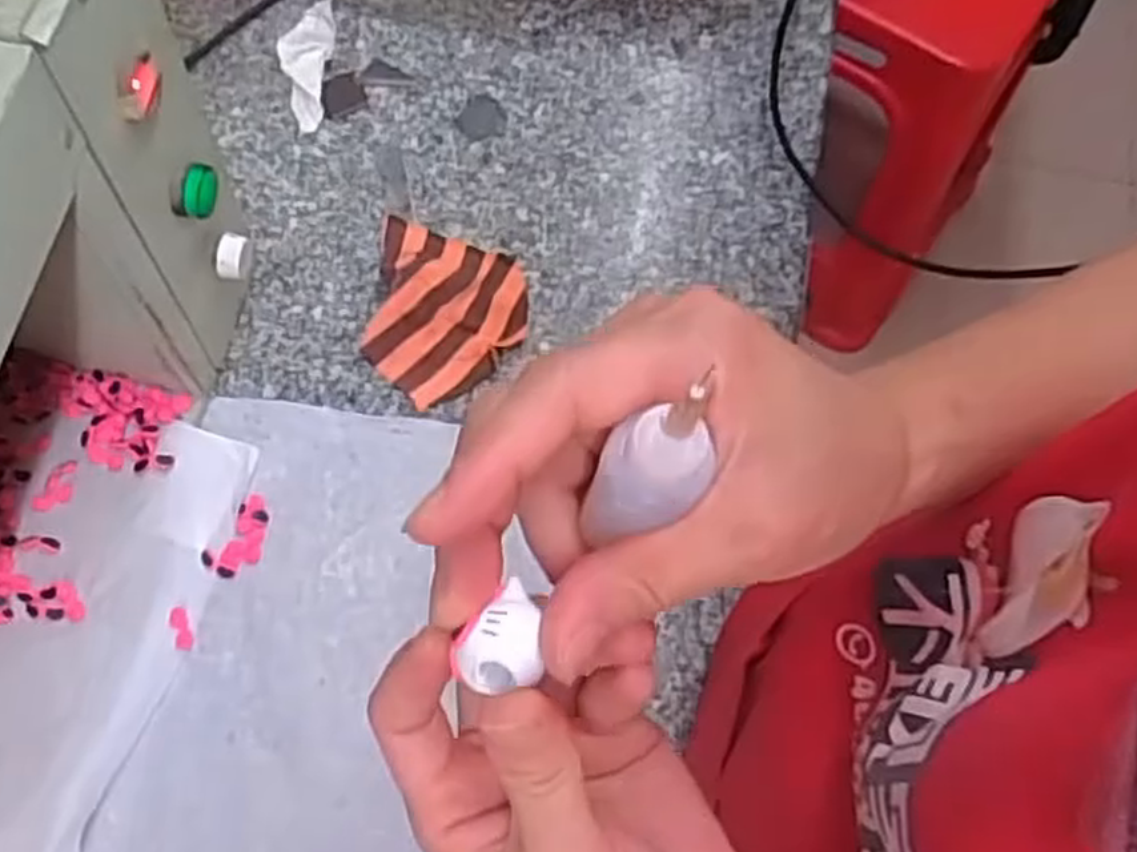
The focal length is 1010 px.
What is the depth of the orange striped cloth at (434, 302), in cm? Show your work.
Opposite edges: (419, 222), (419, 413)
Actual span ≈ 12.2 cm
Apparent span = 413 - 222 = 191 px
Distance = focal length * actual span / apparent span = 1010 * 12.2 / 191 = 64.5 cm
